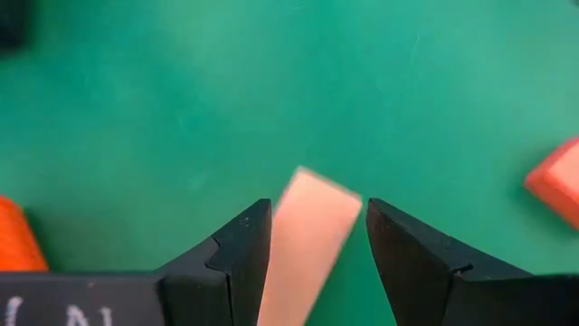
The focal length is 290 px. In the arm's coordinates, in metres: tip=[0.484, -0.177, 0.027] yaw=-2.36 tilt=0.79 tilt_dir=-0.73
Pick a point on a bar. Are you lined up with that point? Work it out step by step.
Bar: pixel (308, 237)
Spot straight below the gripper: (318, 220)
Error right in the image ~ -0.004 m
Error up in the image ~ -0.007 m
Image right, in the arm's axes = (cos(yaw), sin(yaw)) = (cos(-2.36), sin(-2.36)) = (-0.710, -0.704)
Image up, in the arm's axes = (-sin(yaw), cos(yaw)) = (0.704, -0.710)
Move = error right * image right + error up * image up = -0.004 * (-0.710, -0.704) + (-0.007) * (0.704, -0.710) = (-0.002, 0.008) m
Target = tip + move = (0.484, -0.177) + (-0.002, 0.008) = (0.482, -0.169) m
Length of the move = sqrt((-0.002)**2 + 0.008**2) = 0.008 m
Lined up (within 0.02 m)? 0.008 < 0.02, so yes
